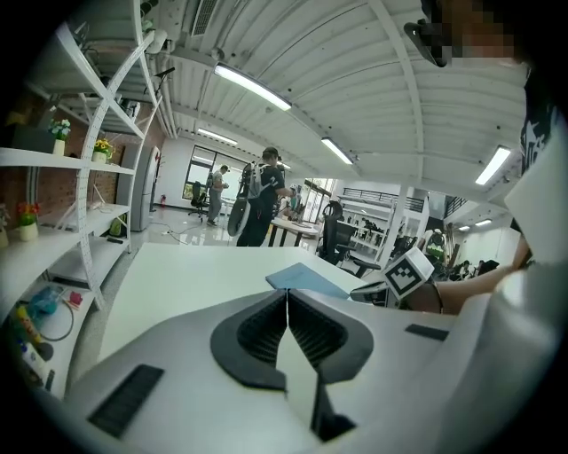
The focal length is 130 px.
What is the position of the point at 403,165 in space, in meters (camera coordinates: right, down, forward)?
(2.965, -1.491, 2.533)

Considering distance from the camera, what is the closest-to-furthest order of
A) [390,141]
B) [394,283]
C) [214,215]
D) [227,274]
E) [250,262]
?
[394,283] → [227,274] → [250,262] → [390,141] → [214,215]

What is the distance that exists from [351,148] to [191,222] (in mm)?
4652

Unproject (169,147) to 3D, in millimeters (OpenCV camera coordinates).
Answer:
(-4018, -2692, 3401)

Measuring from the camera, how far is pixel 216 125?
283.7 cm

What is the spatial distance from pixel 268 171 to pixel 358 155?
2.898m

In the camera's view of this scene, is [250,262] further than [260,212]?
No

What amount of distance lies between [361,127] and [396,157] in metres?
1.223

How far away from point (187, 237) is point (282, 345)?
293.4cm

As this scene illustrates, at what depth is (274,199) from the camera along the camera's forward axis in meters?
1.544

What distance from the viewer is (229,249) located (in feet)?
1.823

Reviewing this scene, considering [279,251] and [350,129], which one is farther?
[350,129]

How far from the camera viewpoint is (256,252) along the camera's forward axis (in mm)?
607

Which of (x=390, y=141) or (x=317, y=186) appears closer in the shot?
(x=390, y=141)

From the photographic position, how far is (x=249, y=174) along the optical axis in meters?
1.448

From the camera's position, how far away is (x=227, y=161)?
15.321ft

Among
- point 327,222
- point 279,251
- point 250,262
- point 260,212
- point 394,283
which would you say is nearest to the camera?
point 394,283

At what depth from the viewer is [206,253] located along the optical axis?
0.456 meters

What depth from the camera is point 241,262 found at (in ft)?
1.541

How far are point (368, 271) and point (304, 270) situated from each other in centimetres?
341.0

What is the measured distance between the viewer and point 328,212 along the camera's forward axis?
1.246m

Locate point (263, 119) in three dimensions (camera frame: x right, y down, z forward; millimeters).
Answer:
(-505, -2482, 2643)

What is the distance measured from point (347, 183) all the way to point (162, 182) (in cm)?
656.9
